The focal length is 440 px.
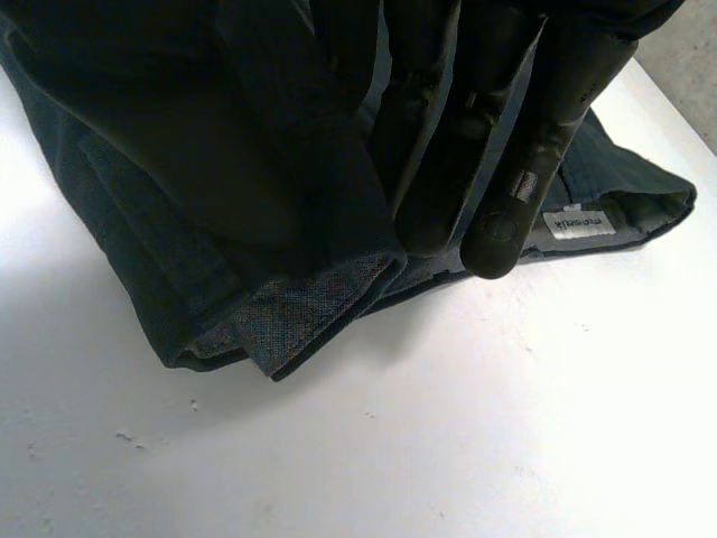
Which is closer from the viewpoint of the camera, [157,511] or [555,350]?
[157,511]

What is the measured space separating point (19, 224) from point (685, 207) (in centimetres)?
35.9

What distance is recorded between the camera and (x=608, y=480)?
18.6 cm

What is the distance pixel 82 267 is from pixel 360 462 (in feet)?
0.330

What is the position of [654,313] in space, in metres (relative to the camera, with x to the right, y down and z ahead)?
(0.183, 0.029, 0.267)

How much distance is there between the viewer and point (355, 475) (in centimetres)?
13.3

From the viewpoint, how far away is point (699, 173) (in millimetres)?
516

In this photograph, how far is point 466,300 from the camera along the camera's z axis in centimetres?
19.4

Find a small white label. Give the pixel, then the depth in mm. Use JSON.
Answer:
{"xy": [574, 224], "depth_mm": 258}

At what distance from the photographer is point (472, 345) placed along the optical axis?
183mm

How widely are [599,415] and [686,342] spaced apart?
11.5 cm

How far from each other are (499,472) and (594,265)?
156mm

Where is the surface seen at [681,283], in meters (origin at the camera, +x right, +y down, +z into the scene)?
(0.230, 0.012, 0.308)

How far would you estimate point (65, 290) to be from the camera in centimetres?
12.1

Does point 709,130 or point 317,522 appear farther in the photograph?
point 709,130

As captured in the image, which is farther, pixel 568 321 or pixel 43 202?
pixel 568 321

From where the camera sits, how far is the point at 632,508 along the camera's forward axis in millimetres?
185

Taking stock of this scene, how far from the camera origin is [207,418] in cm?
12.2
